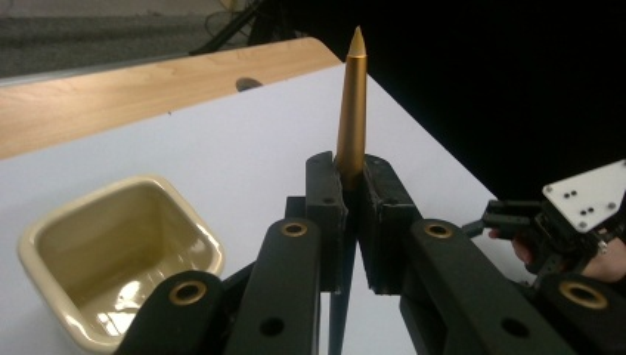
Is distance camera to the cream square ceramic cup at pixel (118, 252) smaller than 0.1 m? nope
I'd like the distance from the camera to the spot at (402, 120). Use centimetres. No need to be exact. 58 cm
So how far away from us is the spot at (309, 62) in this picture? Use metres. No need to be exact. 0.60 m
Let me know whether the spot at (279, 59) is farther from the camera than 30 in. nope
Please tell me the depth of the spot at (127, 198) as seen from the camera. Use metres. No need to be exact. 0.20 m
